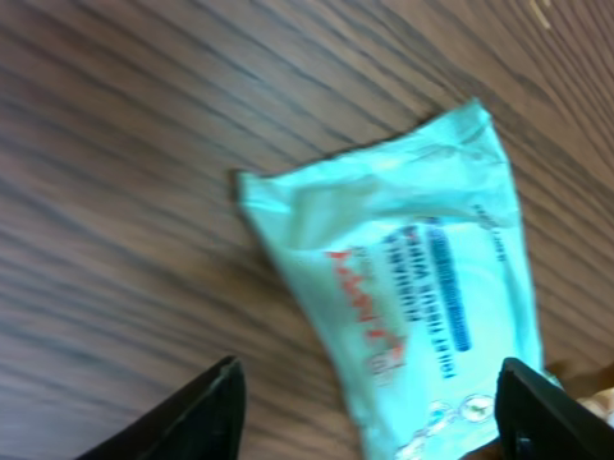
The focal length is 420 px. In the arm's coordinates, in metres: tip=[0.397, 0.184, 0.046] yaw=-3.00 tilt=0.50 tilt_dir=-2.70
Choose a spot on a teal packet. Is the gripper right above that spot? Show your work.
Teal packet: at (388, 224)
Where the gripper would land: (306, 305)
Gap right in the picture ≈ 0.024 m
Gap up in the picture ≈ 0.026 m
Picture right, in the arm's axes = (cos(yaw), sin(yaw)) = (cos(-3.00), sin(-3.00)) = (-0.990, -0.141)
Picture up, in the arm's axes = (-sin(yaw), cos(yaw)) = (0.141, -0.990)
Move = gap right × picture right + gap up × picture up = 0.024 × (-0.990, -0.141) + 0.026 × (0.141, -0.990) = (-0.020, -0.029) m
Goal = tip + move = (0.397, 0.184) + (-0.020, -0.029) = (0.377, 0.155) m
Distance to move = √((-0.020)² + (-0.029)²) = 0.035 m
Lined up (within 0.02 m)? 0.035 ≥ 0.02, so no
